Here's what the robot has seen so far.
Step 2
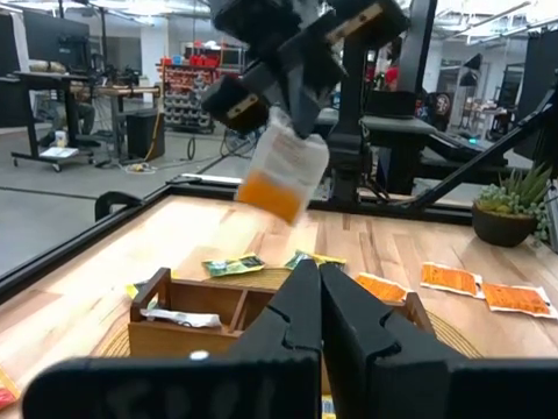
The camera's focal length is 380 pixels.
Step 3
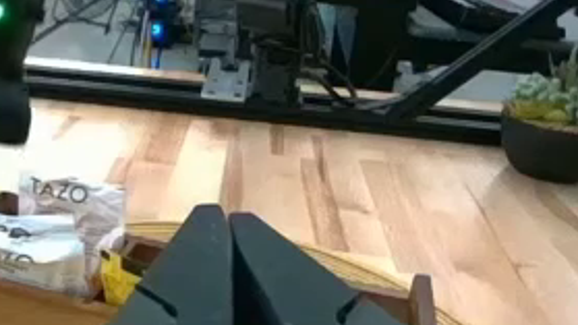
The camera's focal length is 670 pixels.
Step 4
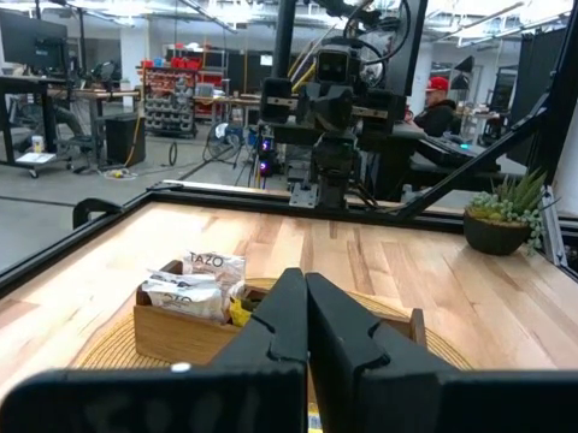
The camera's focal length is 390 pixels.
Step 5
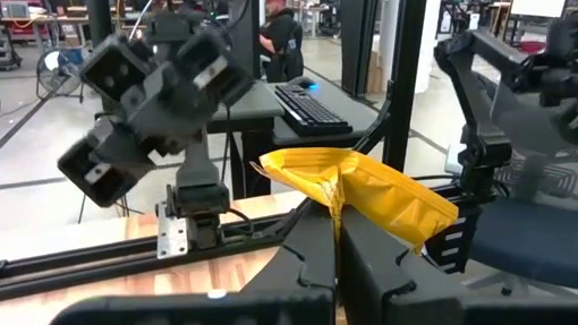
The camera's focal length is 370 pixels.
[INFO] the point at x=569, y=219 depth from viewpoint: 138.4 cm.
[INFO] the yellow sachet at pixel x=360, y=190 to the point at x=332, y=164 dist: 1.2 cm.
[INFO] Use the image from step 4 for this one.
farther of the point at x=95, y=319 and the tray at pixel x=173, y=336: The point at x=95, y=319.
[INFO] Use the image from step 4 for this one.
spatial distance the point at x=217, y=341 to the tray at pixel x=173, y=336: 5.2 cm.
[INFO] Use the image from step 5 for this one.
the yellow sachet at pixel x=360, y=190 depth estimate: 10.8 cm.
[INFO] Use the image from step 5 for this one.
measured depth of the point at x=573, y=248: 122.7 cm.
